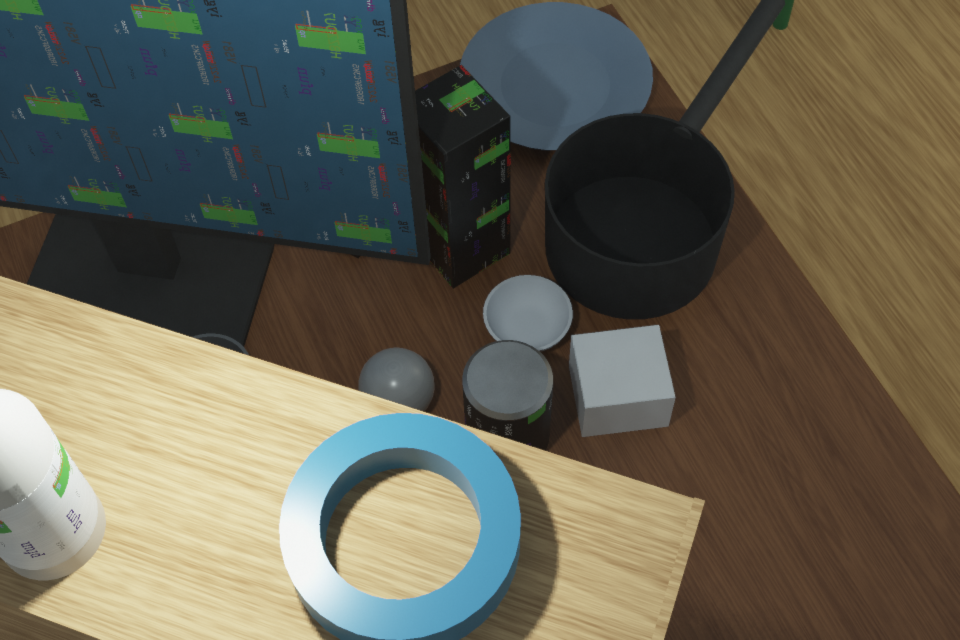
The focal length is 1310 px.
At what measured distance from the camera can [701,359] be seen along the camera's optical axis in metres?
1.19

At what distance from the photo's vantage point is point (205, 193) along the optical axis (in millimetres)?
1078

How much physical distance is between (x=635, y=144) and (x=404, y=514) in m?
0.69

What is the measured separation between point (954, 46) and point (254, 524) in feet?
6.60

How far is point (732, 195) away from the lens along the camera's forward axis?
116.6cm

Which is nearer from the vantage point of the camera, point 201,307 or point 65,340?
point 65,340

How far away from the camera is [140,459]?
0.66m

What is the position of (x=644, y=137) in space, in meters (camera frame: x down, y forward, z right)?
(-0.173, 1.239, 0.156)

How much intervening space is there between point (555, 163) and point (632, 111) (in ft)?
0.52

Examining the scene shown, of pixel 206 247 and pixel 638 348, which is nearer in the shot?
pixel 638 348

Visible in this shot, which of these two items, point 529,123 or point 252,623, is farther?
point 529,123

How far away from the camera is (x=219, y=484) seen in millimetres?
651

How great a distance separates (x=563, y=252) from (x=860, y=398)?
0.969 feet

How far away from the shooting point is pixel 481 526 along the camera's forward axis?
61.2cm

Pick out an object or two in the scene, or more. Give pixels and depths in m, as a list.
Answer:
- monitor [207, 146]: 1.020 m
- bowl [528, 311]: 1.215 m

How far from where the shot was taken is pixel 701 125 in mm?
1214

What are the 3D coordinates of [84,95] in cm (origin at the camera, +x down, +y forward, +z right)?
(-17.0, 99.1, -30.0)

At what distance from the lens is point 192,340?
694 mm
